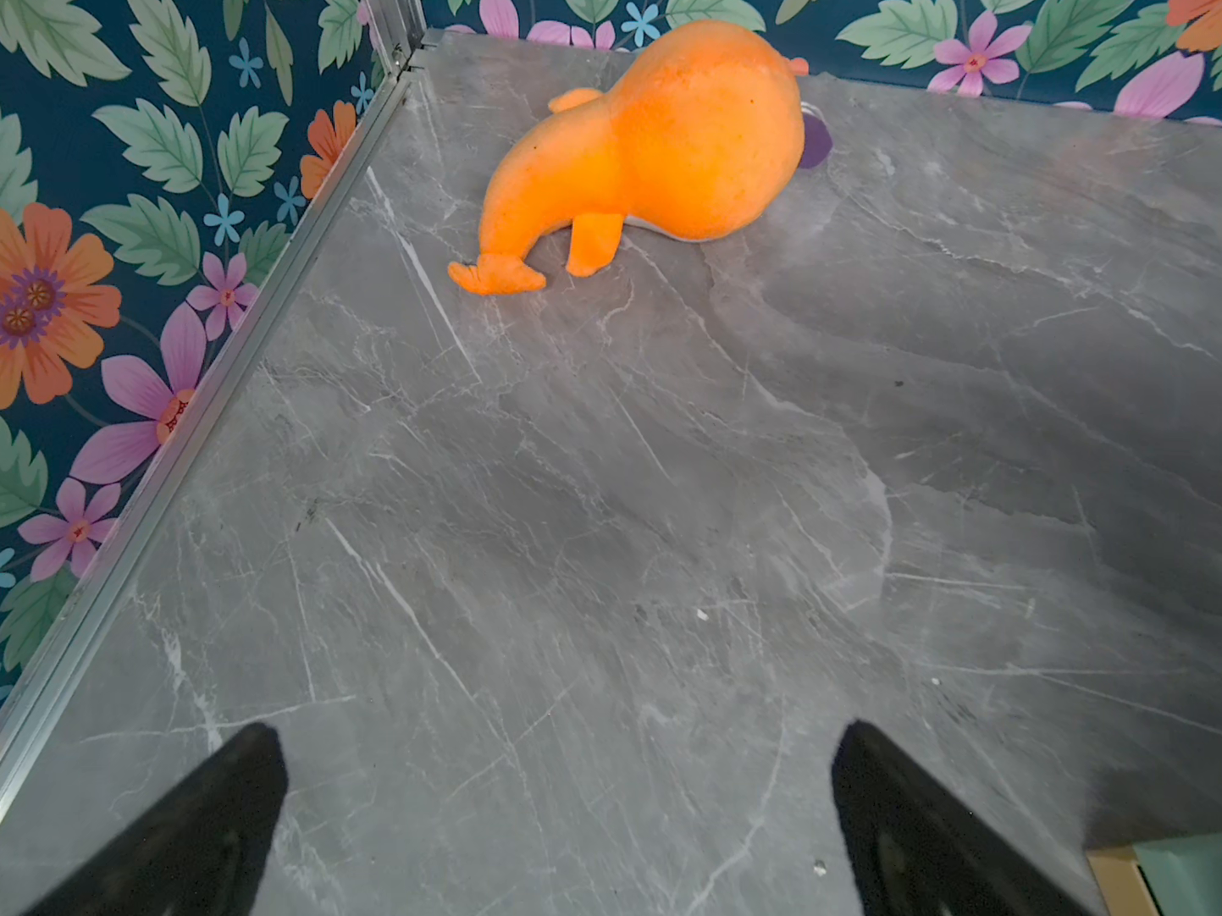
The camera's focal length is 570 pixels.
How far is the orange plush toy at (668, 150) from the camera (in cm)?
32.5
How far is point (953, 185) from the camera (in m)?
0.387
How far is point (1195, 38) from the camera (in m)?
0.368
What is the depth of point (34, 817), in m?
0.265
